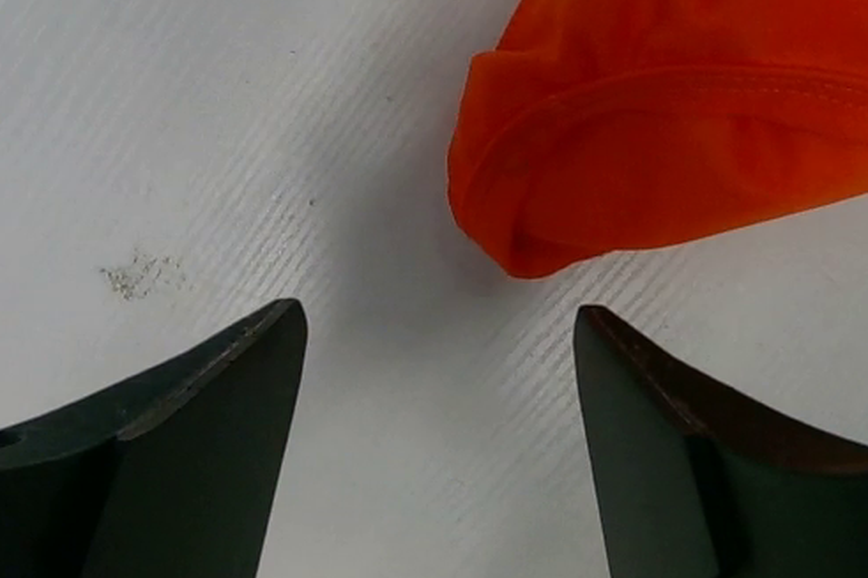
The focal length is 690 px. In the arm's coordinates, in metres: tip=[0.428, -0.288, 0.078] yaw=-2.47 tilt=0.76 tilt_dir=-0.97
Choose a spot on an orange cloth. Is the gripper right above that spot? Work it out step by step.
Orange cloth: at (646, 57)
Spot straight below the gripper: (434, 273)
Error right in the picture ≈ 0.046 m
Error up in the picture ≈ 0.055 m
Picture right, in the arm's axes = (cos(yaw), sin(yaw)) = (cos(-2.47), sin(-2.47)) = (-0.783, -0.622)
Picture up, in the arm's axes = (-sin(yaw), cos(yaw)) = (0.622, -0.783)
Move = error right · picture right + error up · picture up = 0.046 · (-0.783, -0.622) + 0.055 · (0.622, -0.783) = (-0.002, -0.072) m
Goal = tip + move = (0.428, -0.288) + (-0.002, -0.072) = (0.426, -0.360) m
Distance to move = √((-0.002)² + (-0.072)²) = 0.072 m
Lined up (within 0.02 m)? 0.072 ≥ 0.02, so no
